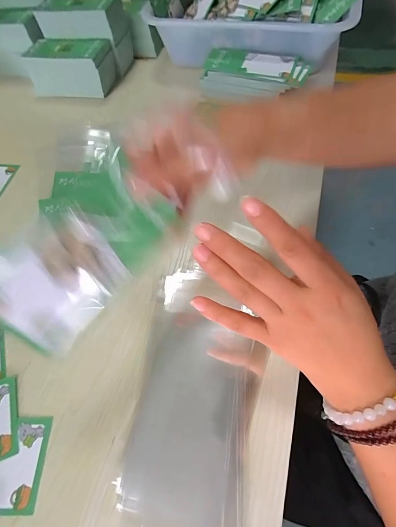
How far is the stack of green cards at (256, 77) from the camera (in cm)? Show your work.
Edge pixels: (203, 69), (306, 80)
True span ≈ 16.3 cm
Apparent span = √((306 − 203)² + (80 − 69)²) = 104 px
Focal length ≈ 280 px
Distance = focal length × true span ÷ apparent span = 280 × 16.3 ÷ 104 = 43.9 cm
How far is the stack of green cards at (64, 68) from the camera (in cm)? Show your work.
Edge pixels: (25, 68), (116, 69)
True span ≈ 15.6 cm
Apparent span = √((116 − 25)² + (69 − 68)²) = 91 px
Distance = focal length × true span ÷ apparent span = 280 × 15.6 ÷ 91 = 48.0 cm
